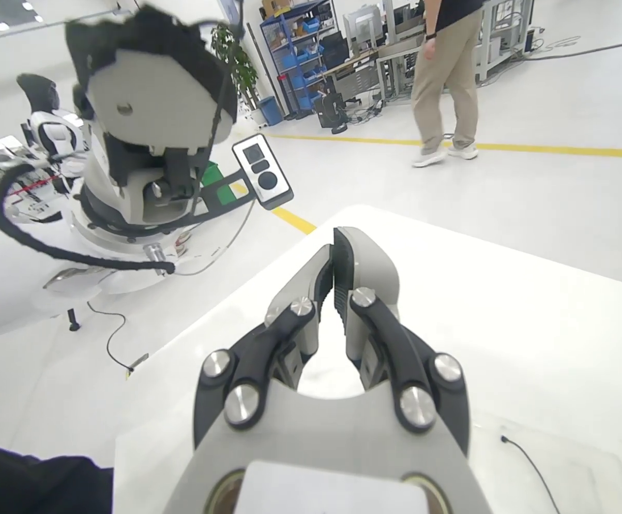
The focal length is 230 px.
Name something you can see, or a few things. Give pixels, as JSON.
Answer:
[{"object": "thin black cable", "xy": [540, 473]}]

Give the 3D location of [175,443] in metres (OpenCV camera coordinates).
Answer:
(-0.171, 0.238, 0.334)

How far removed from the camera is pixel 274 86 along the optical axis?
427.6cm

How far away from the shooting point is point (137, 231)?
204 mm

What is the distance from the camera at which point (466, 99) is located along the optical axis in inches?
56.39

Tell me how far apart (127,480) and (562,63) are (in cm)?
437.4

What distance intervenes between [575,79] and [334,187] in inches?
101.20

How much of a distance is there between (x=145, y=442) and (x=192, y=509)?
0.416 meters

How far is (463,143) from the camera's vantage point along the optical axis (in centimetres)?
163.5

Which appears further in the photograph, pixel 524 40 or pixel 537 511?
pixel 524 40

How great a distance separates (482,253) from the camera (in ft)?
1.110

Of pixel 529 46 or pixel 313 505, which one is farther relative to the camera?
pixel 529 46

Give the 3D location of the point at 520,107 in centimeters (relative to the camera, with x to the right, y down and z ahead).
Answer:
(197.6, -140.2, 190.1)

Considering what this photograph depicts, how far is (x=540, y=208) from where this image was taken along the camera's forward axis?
1.121 meters

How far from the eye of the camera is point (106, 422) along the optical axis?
1.270 m

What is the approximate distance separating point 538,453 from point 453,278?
197 mm

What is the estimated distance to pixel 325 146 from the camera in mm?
2971

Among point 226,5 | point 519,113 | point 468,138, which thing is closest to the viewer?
point 468,138
